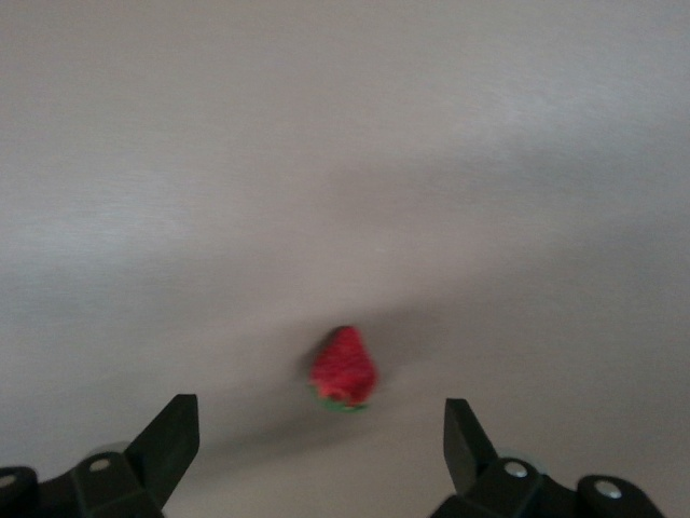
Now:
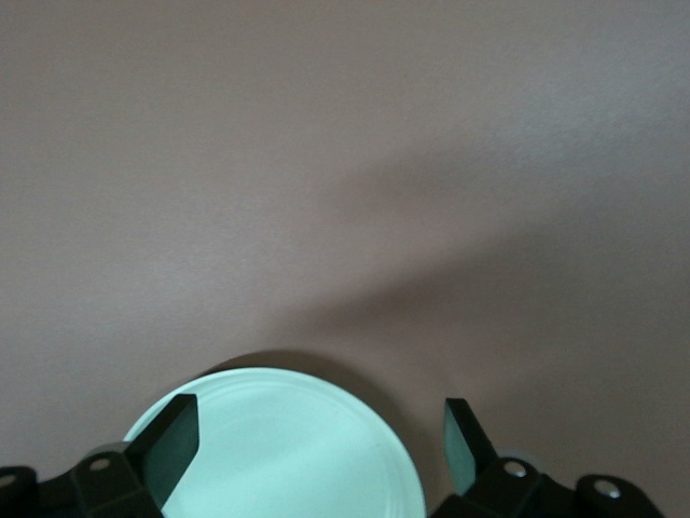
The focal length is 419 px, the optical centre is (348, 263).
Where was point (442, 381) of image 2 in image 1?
out of view
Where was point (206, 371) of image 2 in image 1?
out of view
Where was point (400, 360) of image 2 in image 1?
out of view
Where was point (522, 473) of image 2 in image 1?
on the gripper
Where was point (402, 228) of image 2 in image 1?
out of view
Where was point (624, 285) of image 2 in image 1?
[78, 324]
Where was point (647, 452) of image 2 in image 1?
out of view
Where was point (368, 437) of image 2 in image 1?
out of view
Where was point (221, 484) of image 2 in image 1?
out of view
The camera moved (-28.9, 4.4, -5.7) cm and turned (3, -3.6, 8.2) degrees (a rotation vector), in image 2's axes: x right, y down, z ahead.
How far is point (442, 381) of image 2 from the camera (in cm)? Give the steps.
Match in image 1: out of view, so can't triangulate
Estimated depth ≈ 27.2 cm
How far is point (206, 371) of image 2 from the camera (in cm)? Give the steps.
Match in image 1: out of view, so can't triangulate
Estimated depth ≈ 27.3 cm
